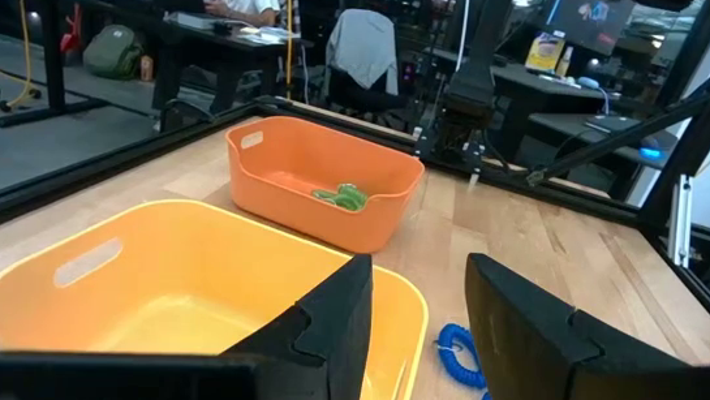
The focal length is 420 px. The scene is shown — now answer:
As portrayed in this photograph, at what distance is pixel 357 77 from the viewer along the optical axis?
248.2 centimetres

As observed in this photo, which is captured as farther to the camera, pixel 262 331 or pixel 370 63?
pixel 370 63

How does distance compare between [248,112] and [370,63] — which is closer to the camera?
[248,112]

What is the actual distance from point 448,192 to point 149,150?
0.435 meters

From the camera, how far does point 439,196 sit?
649 mm

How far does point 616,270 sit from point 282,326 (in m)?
0.604

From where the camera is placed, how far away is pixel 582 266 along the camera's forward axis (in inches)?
21.09

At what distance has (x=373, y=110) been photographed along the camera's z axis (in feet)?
8.691

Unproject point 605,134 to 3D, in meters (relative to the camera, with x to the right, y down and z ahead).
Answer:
(0.688, -0.179, 1.127)

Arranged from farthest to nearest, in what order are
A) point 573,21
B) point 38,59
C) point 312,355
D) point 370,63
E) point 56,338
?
point 38,59 → point 370,63 → point 573,21 → point 56,338 → point 312,355

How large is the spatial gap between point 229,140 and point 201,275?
17.5cm

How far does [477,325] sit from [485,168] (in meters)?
0.700

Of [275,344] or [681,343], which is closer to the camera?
[275,344]

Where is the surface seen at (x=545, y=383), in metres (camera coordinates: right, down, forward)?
(0.029, 0.028, 0.064)

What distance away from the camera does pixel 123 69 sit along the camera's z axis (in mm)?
3348

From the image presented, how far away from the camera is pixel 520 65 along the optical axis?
146.0cm

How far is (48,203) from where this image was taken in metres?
0.415

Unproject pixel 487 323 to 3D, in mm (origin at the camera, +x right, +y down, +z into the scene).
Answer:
(28, 26, 86)

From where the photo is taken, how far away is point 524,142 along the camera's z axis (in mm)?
1207

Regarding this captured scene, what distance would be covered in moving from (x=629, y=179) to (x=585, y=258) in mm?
484

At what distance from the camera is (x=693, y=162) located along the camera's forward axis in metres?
0.626

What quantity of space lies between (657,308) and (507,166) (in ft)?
1.171

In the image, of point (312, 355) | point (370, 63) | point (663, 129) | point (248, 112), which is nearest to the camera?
point (312, 355)
